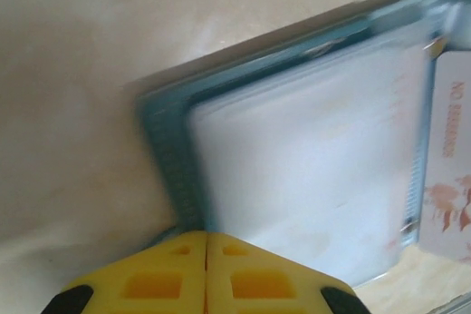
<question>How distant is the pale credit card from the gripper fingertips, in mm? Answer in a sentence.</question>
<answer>I estimate 85mm.</answer>
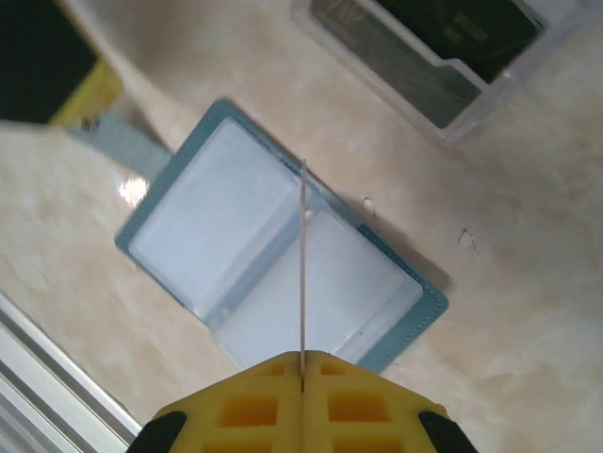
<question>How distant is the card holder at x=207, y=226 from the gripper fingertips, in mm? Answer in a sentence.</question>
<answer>I estimate 123mm.</answer>
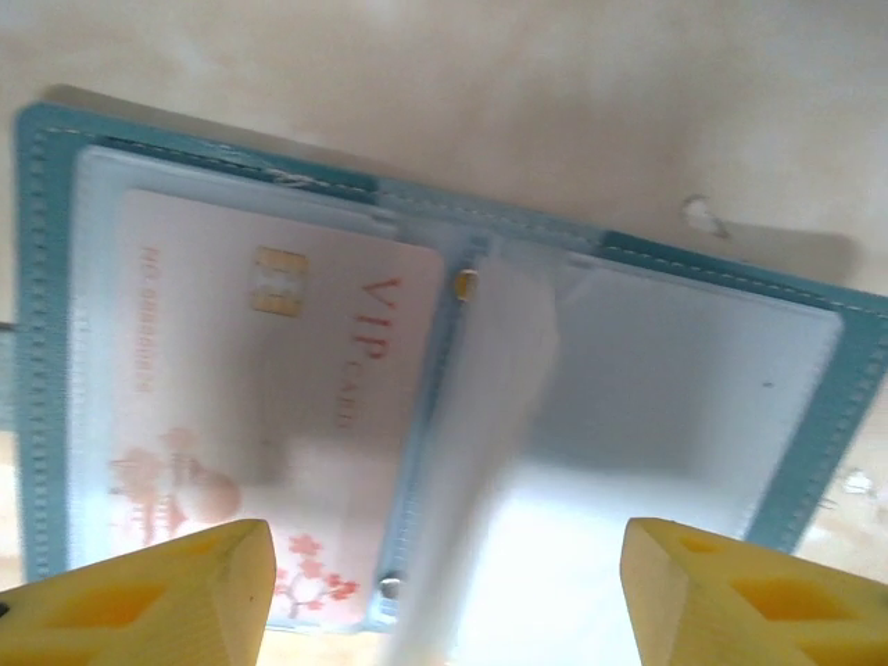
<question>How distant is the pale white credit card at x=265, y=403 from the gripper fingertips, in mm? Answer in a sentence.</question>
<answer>I estimate 42mm.</answer>
